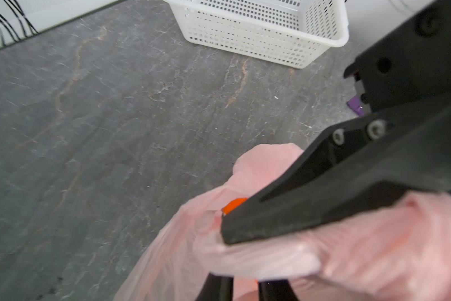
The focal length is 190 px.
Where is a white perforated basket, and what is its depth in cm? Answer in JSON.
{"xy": [267, 12], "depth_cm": 49.7}
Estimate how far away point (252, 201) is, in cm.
7.0
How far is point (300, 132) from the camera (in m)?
0.37
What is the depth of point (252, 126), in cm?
35.6
